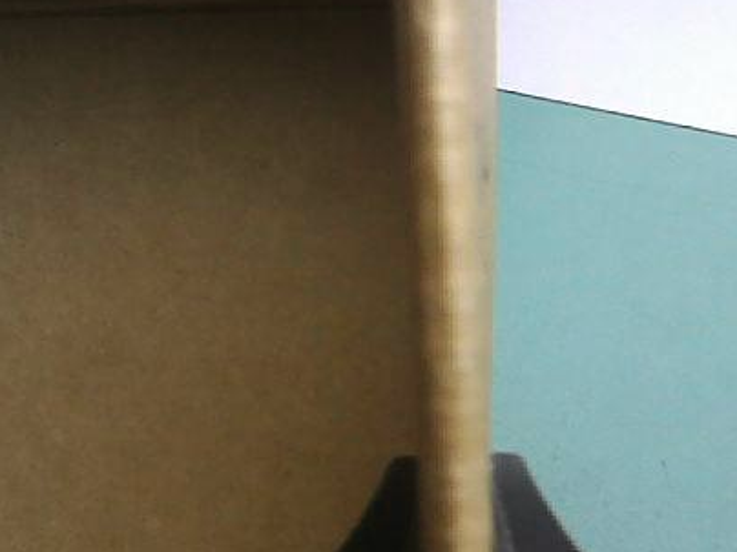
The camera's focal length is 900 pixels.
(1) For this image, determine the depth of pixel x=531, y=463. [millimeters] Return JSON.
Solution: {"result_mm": 417}
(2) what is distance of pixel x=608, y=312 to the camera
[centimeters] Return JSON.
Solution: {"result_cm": 46.0}
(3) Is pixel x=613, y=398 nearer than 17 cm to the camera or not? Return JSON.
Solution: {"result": false}
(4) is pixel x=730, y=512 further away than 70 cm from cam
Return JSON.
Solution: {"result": false}
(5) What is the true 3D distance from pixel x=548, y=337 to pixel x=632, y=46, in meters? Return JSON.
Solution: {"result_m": 0.201}
